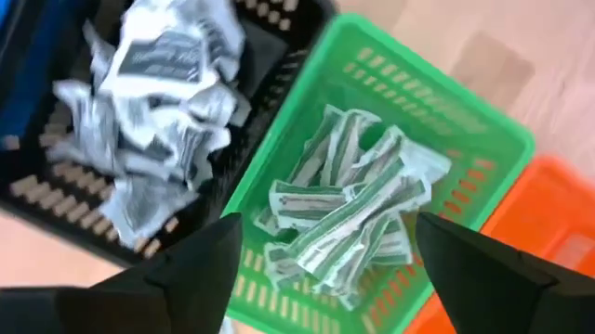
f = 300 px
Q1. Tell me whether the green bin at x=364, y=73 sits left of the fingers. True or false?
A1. False.

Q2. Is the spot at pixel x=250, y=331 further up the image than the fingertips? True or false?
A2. False.

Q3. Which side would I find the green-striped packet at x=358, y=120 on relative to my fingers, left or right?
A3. right

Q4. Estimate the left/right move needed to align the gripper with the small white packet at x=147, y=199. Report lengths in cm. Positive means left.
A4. 9.3

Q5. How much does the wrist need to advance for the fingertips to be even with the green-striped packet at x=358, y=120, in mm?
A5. 68

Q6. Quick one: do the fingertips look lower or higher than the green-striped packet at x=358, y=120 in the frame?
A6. Lower.

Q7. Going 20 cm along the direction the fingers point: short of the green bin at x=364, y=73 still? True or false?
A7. False.

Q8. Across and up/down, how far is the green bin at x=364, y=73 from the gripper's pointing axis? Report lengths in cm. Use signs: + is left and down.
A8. (-2.5, -4.9)

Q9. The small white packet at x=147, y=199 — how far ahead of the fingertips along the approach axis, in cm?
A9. 5.1

